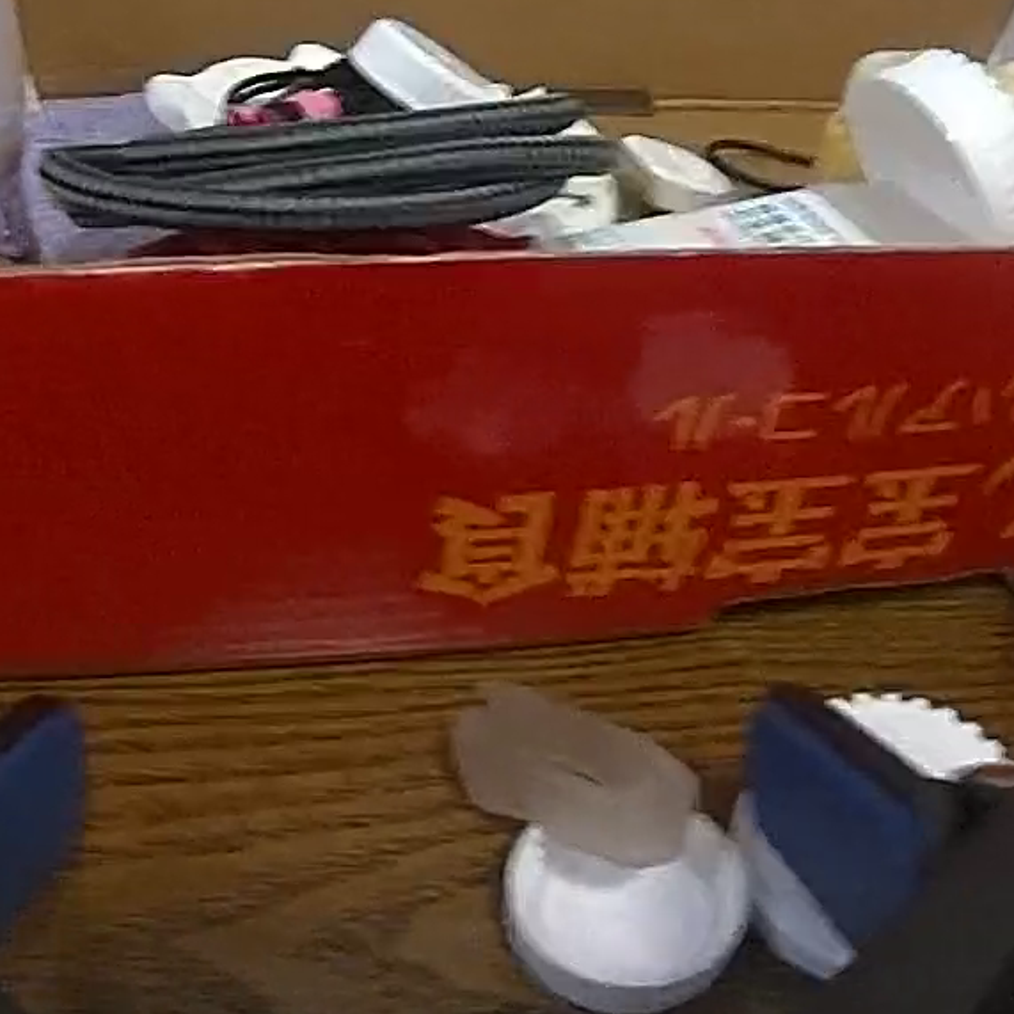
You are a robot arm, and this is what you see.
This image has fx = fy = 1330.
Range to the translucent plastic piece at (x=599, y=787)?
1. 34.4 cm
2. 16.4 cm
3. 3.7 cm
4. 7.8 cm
2. 16.4 cm

